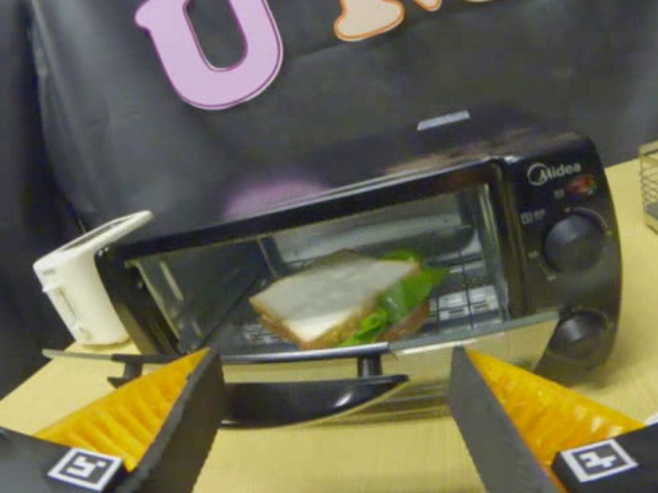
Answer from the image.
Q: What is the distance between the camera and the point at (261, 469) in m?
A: It's roughly 0.295 m from the lens.
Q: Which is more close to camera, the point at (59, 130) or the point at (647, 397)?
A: That would be the point at (647, 397).
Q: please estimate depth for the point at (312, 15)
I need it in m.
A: Roughly 0.614 m from the viewpoint.
